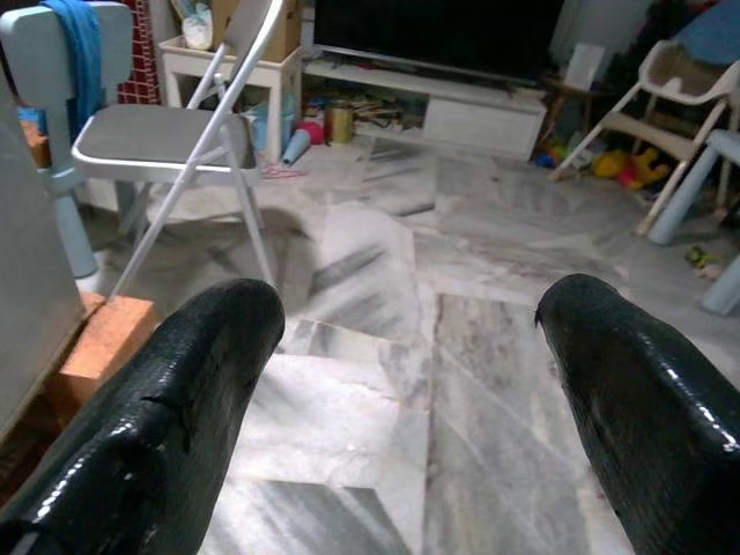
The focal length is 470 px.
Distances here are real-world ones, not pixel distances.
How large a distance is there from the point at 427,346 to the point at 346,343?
20.5 cm

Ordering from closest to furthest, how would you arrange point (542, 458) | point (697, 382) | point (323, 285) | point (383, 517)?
point (697, 382)
point (383, 517)
point (542, 458)
point (323, 285)

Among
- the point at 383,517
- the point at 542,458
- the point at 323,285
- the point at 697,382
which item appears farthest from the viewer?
the point at 323,285

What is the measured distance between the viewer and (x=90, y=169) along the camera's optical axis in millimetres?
934

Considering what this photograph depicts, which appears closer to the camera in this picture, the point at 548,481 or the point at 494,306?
the point at 548,481

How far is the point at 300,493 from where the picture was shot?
0.85 meters

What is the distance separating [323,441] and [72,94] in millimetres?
938

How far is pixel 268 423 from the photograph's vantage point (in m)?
0.95

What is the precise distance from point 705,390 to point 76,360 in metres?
0.90

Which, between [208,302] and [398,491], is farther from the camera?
[398,491]

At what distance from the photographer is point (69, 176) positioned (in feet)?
3.62

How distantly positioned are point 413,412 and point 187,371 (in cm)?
100.6

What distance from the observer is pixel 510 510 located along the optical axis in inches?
34.31

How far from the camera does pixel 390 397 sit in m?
1.04

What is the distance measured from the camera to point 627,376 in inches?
2.77

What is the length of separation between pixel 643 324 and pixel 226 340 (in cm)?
6.6

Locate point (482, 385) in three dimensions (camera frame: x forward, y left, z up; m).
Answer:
(1.101, -0.268, -0.266)

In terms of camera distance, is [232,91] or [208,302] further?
[232,91]

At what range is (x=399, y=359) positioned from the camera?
1138 millimetres

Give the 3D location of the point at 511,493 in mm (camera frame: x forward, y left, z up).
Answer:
(897, -275, -424)

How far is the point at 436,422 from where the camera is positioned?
1.00m

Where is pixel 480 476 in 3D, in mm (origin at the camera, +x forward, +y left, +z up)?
(918, -220, -402)
